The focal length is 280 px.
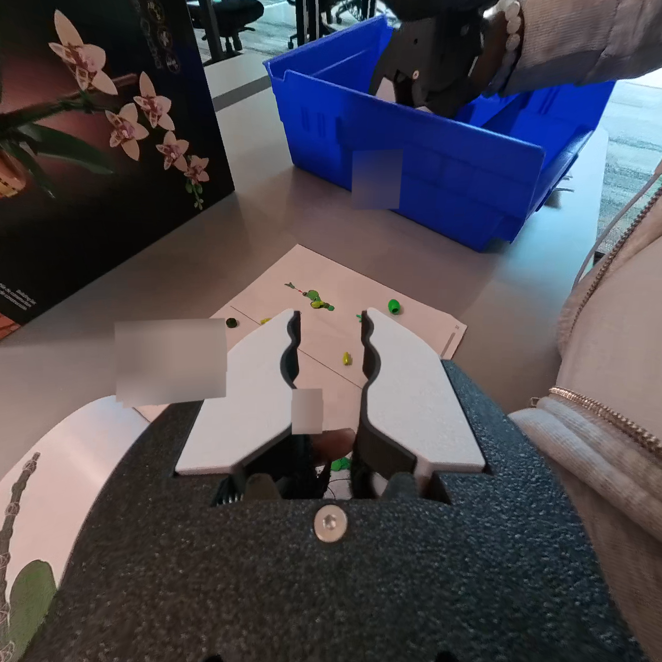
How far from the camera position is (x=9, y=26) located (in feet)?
0.491

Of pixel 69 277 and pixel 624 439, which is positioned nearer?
pixel 624 439

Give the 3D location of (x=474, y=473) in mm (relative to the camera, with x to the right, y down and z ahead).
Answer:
(32, 31, 61)

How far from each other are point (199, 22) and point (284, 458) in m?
3.179

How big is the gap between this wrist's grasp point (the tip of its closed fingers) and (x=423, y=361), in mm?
63

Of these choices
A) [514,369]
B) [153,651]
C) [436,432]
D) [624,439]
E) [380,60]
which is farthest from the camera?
[380,60]

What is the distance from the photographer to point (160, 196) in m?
0.260

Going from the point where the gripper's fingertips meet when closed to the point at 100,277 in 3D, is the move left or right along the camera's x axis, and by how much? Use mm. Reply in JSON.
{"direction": "left", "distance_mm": 207}

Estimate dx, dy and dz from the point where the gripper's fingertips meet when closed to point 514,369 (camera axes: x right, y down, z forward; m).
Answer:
(0.136, 0.037, 0.062)

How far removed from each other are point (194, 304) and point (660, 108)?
393.9 cm

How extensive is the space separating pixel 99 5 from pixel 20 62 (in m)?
0.061

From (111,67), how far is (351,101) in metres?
0.181

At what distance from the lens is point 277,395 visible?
0.266ft

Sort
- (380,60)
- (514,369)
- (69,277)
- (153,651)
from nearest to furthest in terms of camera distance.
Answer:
(153,651) → (514,369) → (69,277) → (380,60)

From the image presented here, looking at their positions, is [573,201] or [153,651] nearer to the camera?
[153,651]

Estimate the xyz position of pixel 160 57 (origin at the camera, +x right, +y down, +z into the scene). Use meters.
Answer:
(-0.129, -0.207, 0.210)

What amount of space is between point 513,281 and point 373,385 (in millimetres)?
240

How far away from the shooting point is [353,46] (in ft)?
1.143

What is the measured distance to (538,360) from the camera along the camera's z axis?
0.211 meters

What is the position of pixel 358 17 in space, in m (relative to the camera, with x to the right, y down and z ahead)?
(0.315, -3.658, 3.236)

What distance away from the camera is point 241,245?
0.911 feet

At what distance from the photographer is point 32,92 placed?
167 mm

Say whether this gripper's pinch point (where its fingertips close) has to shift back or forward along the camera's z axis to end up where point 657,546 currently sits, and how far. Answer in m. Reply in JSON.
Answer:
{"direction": "back", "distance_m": 0.036}

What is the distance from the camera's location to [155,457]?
0.065 metres

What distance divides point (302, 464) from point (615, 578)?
0.148 metres

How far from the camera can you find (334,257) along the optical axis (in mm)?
271

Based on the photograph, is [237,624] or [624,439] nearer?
[237,624]
